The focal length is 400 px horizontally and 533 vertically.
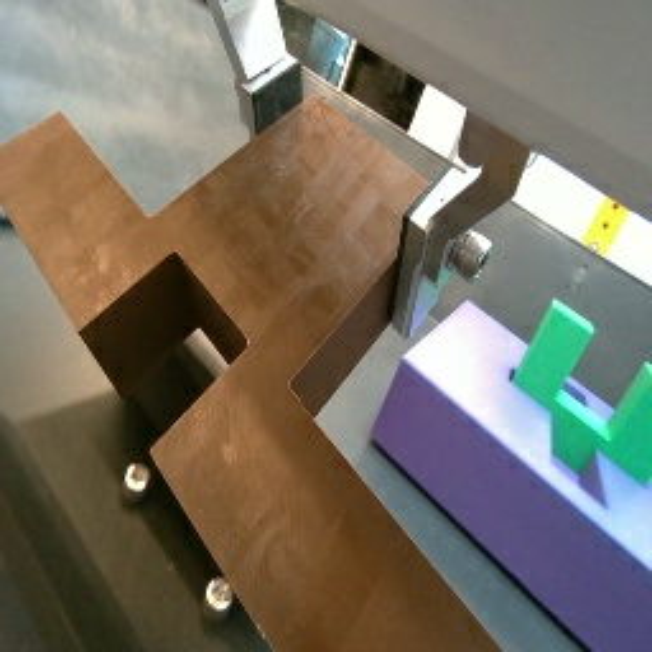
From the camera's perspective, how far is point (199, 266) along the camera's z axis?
4.37 inches

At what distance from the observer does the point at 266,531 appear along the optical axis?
0.080 metres

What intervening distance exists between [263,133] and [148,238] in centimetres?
4.8

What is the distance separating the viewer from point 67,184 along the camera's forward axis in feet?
0.411

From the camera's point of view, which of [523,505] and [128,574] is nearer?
[128,574]

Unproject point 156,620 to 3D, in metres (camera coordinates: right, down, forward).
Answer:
(-0.055, 0.076, 0.134)

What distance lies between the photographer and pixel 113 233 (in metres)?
0.117

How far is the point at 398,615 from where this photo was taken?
7.4 cm

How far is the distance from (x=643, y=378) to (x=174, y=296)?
32.3 centimetres

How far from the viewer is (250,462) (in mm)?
87

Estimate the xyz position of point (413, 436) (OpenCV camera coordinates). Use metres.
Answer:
(0.061, 0.054, 0.257)

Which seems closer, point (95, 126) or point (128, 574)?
point (128, 574)

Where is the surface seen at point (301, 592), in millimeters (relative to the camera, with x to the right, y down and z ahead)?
(-3, 38, 75)

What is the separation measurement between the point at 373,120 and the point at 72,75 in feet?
1.291

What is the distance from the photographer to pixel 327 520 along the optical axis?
81mm

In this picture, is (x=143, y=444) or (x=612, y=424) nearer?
(x=143, y=444)

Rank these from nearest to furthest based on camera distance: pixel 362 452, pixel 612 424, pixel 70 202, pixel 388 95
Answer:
1. pixel 70 202
2. pixel 362 452
3. pixel 612 424
4. pixel 388 95

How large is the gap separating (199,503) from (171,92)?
0.396 m

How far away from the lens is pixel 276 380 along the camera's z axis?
0.096m

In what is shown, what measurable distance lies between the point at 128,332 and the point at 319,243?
5.9 cm

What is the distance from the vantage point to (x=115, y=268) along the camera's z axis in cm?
11.1

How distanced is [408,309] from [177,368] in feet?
0.503

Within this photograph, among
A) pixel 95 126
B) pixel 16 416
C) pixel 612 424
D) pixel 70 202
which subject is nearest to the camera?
pixel 70 202
